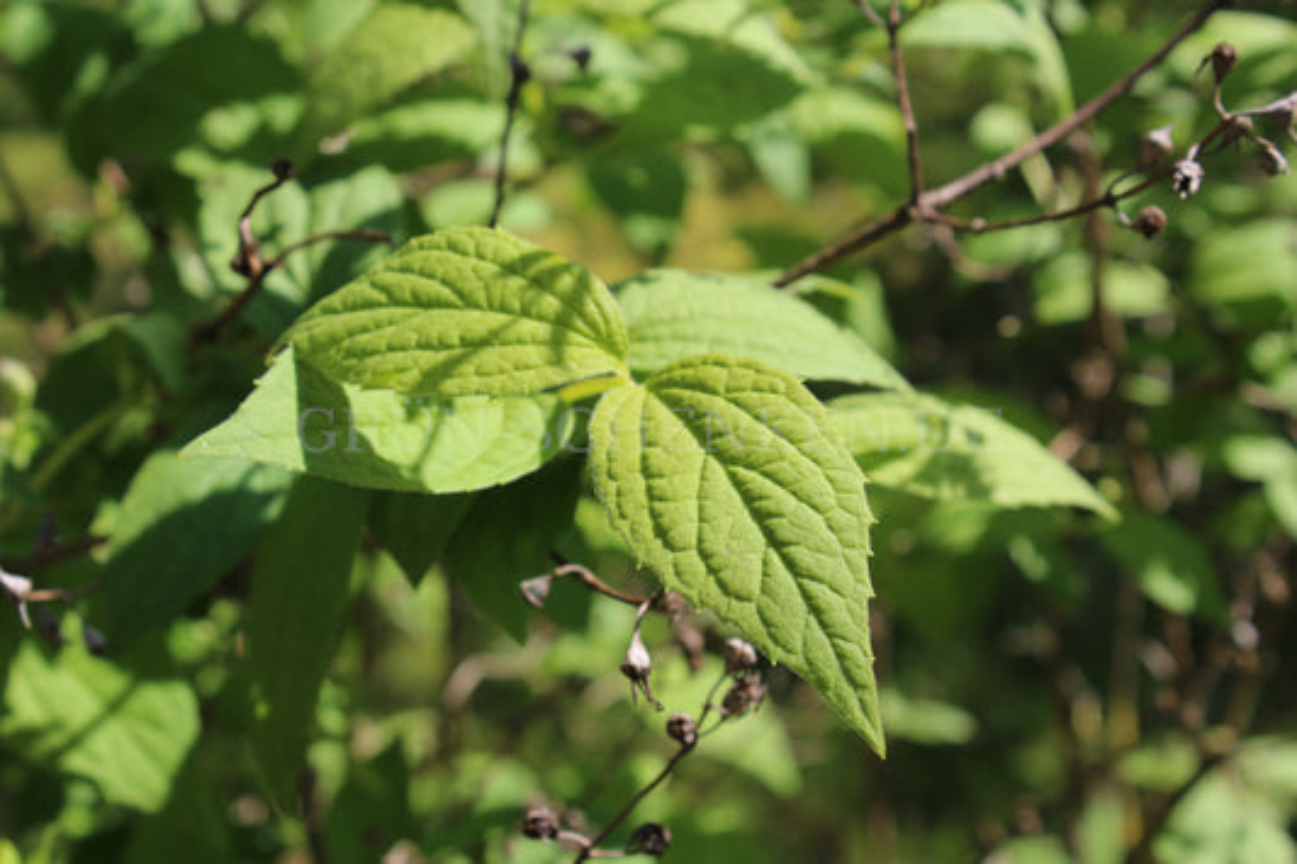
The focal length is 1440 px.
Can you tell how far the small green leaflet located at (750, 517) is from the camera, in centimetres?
about 19.5 centimeters

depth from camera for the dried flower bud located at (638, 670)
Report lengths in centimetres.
about 21.1 centimeters

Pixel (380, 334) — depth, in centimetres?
about 20.2 centimeters

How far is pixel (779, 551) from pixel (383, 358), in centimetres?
about 6.1 centimeters

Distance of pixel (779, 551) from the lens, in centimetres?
about 19.1 centimeters

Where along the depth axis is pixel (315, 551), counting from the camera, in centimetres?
about 22.9 centimeters

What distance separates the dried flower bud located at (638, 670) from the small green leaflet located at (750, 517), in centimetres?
about 3.2 centimeters

